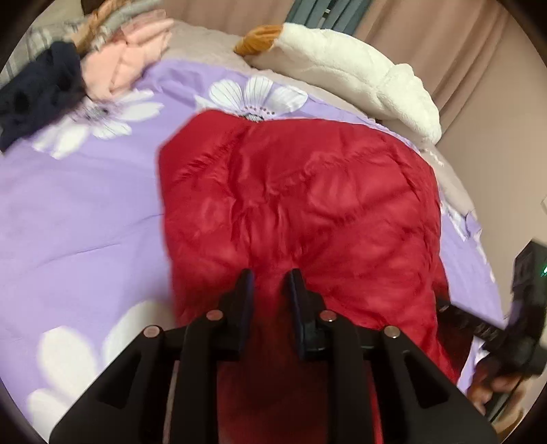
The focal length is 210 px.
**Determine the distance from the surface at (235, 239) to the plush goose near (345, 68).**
560 mm

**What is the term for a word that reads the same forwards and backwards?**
Such a word is called a palindrome.

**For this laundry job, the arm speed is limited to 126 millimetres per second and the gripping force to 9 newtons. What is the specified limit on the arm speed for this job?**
126 millimetres per second

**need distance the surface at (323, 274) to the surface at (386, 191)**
70 mm

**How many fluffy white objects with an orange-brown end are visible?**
One

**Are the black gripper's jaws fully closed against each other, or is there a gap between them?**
There is a gap between the jaws, so the gripper is at least partly open.

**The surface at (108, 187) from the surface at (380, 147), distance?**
276 mm

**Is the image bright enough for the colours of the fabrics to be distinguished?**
Yes, the lighting is bright enough to distinguish the colours clearly.

